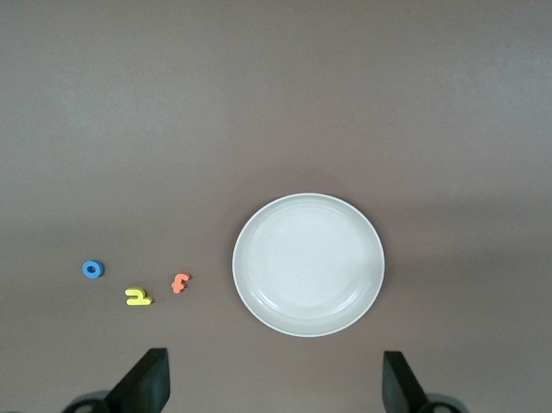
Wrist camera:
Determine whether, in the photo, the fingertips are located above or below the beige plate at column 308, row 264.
below
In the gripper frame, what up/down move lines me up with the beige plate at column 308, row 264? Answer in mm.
down by 30 mm
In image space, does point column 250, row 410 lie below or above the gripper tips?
below
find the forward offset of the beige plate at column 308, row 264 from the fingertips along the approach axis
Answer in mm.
330 mm
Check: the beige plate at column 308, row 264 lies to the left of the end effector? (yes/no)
no
